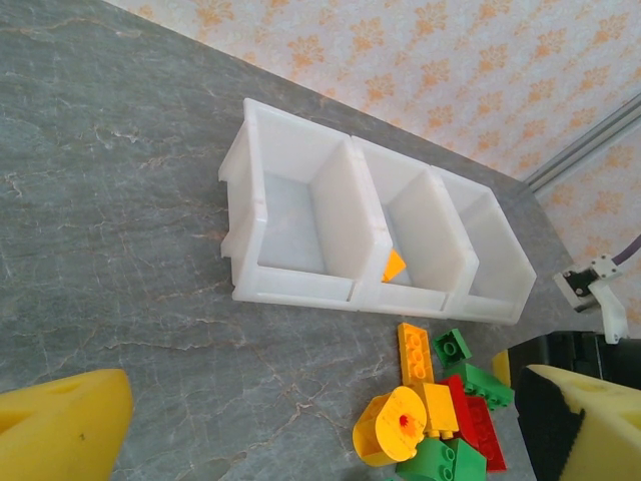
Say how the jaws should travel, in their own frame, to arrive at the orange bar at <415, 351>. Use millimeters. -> Right by 93 millimeters / down by 194 millimeters / forward by 234 millimeters.
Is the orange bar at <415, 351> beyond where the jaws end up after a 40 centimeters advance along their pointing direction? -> No.
